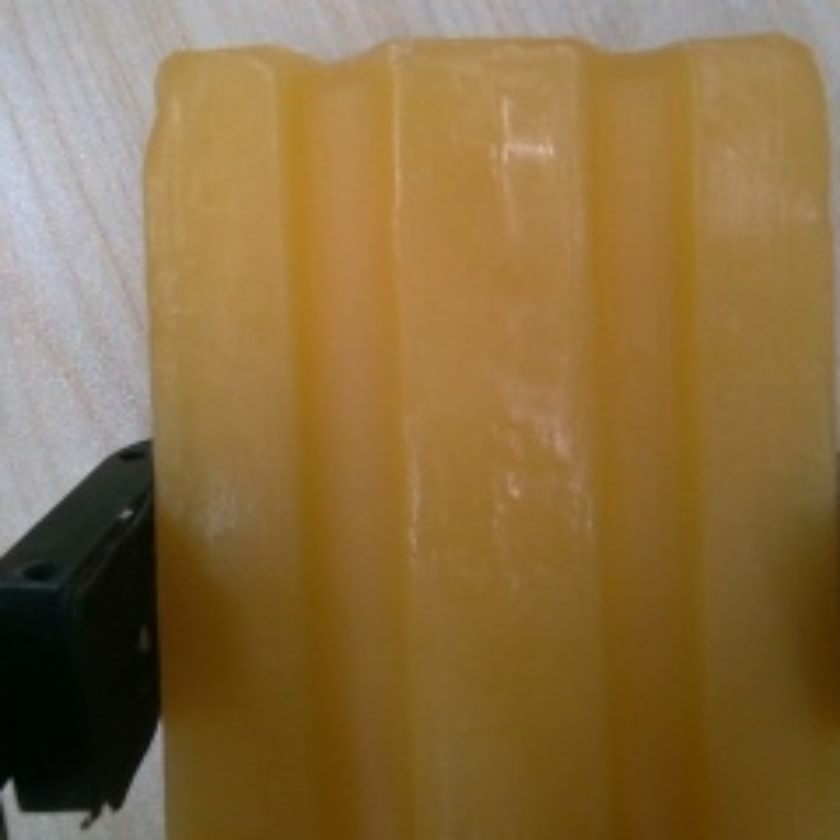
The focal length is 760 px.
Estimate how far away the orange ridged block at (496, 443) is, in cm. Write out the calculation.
Actual span ≈ 6.9 cm
Endpoints: (160, 452), (836, 435)
Span in pixels = √((836 − 160)² + (452 − 435)²) = 676 px
Depth = focal length × actual span / span in pixels = 760 × 6.9 / 676 = 7.8 cm
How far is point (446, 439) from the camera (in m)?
0.075
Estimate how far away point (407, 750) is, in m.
0.075
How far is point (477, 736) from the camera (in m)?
0.075
